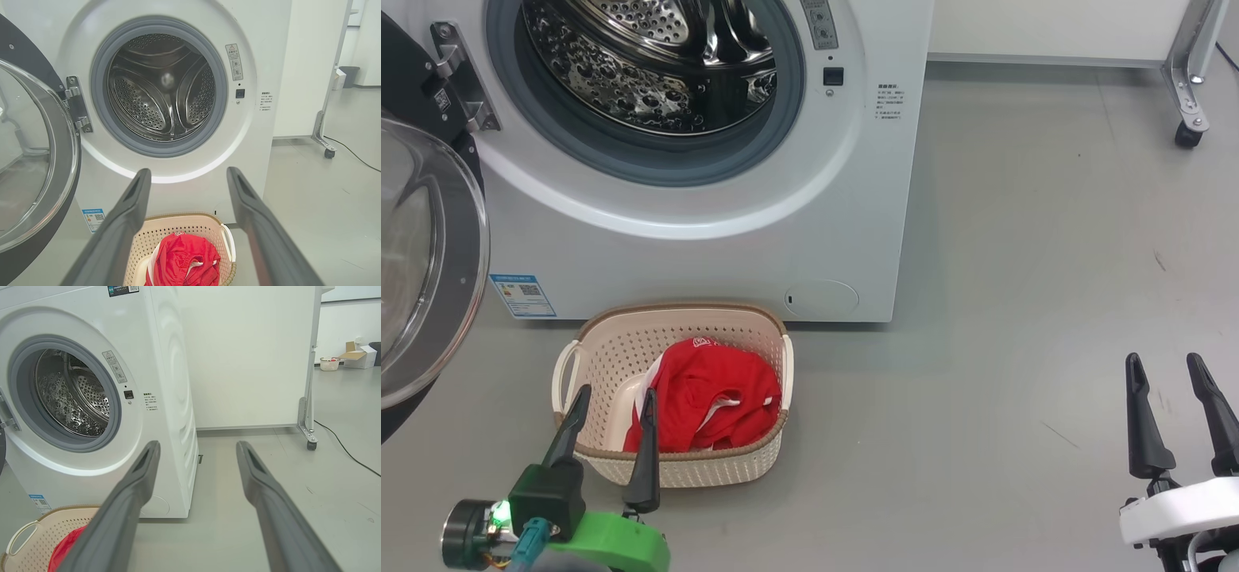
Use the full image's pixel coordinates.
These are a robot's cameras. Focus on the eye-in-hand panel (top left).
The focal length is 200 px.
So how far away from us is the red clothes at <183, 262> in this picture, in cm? 45.5 cm
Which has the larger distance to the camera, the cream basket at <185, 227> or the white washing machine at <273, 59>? the cream basket
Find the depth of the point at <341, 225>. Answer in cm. 65.9 cm
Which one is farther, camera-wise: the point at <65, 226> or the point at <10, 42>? the point at <65, 226>
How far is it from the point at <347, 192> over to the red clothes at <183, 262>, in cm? 76.7 cm
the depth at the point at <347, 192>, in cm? 81.2 cm
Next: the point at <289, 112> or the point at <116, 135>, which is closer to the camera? the point at <116, 135>
